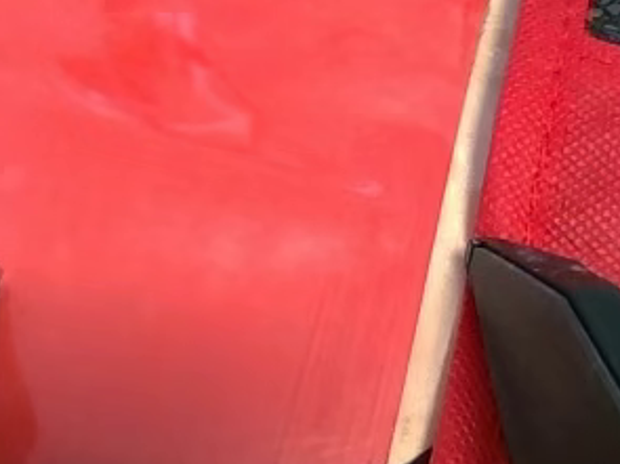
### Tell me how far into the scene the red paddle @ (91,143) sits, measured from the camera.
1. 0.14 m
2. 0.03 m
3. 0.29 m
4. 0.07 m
1. 0.14 m

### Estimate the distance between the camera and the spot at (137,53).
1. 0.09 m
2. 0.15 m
2. 0.15 m

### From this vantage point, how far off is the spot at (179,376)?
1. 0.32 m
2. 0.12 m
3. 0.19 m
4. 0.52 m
2. 0.12 m

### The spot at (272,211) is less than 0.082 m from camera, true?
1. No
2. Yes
1. No

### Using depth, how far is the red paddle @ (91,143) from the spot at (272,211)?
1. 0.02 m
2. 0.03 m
2. 0.03 m

